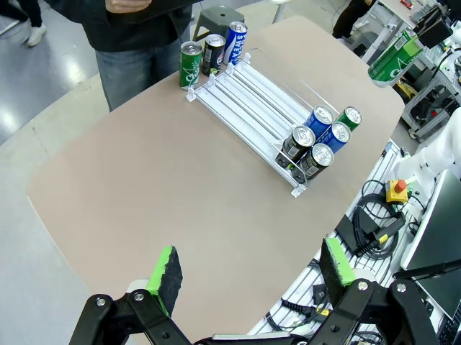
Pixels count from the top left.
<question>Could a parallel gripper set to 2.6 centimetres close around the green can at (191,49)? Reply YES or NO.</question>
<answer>NO</answer>
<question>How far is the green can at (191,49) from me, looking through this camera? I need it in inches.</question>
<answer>22.0 inches</answer>
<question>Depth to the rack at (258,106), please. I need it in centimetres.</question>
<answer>68.5 centimetres</answer>
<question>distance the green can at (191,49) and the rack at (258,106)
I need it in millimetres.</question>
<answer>235 millimetres</answer>
